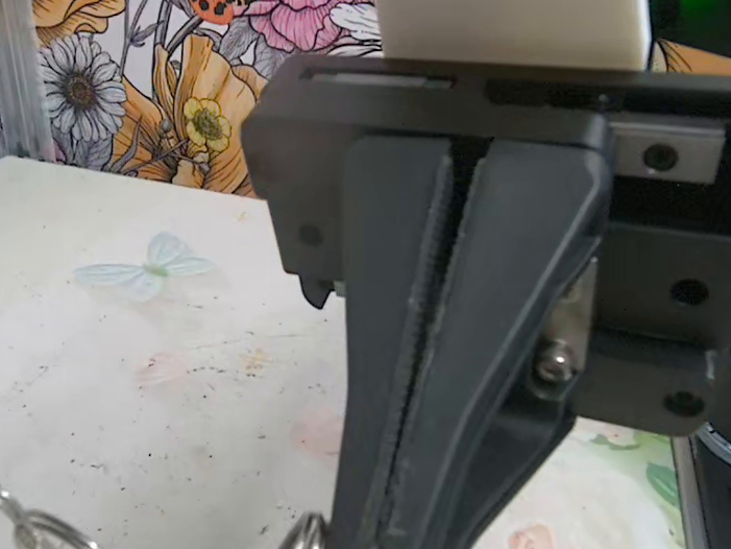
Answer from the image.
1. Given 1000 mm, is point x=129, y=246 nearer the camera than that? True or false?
true
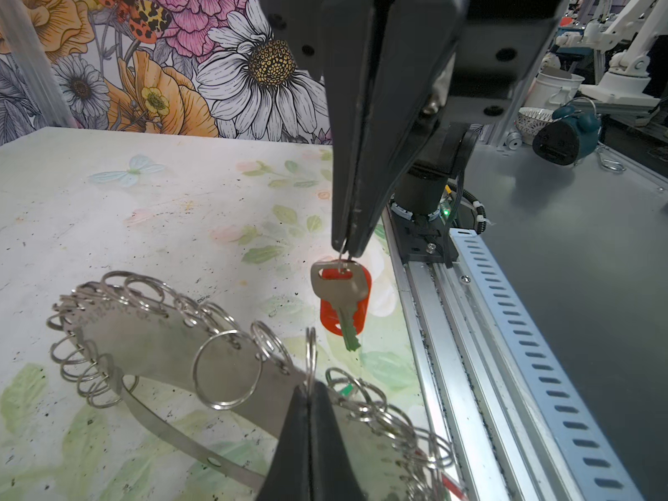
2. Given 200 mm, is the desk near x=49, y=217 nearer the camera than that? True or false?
false
